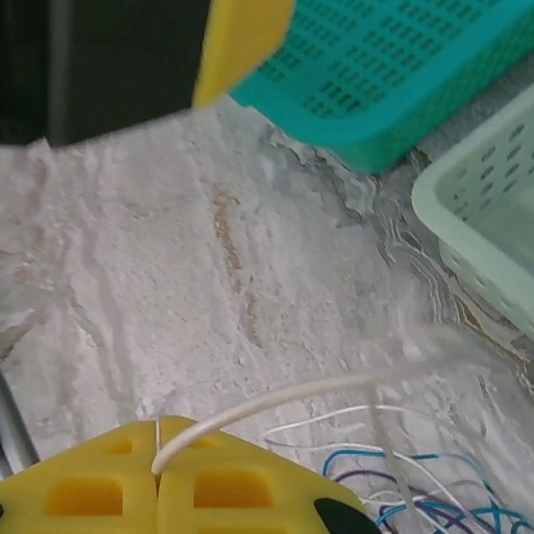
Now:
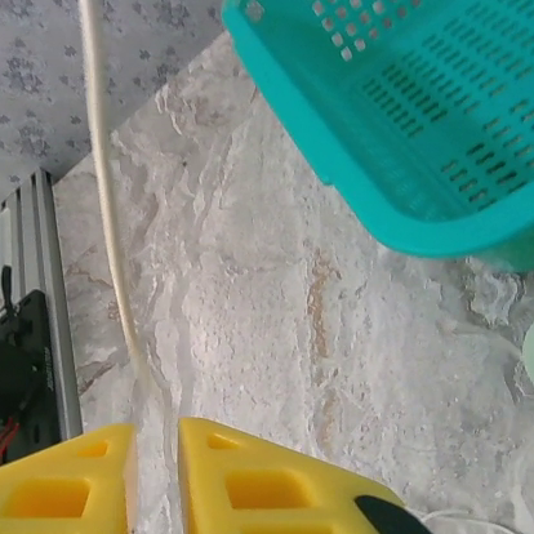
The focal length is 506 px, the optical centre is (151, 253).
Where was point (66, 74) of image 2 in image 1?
out of view
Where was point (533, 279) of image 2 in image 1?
[385, 177]
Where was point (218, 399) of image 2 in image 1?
[150, 327]
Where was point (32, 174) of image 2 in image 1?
out of view
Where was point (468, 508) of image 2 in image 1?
[372, 351]
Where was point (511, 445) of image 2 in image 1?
[392, 297]
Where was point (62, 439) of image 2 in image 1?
out of view
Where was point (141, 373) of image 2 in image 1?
[65, 325]
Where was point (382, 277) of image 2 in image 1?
[273, 196]
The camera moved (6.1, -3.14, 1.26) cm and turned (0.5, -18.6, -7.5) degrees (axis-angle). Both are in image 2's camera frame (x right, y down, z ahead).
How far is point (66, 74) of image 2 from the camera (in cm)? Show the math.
Same point in image 1: out of view, so can't triangulate
Depth ≈ 58.6 cm
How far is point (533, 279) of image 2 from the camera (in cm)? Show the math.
Same point in image 1: (385, 177)
Lens distortion: too large to triangulate
Depth ≈ 23.5 cm
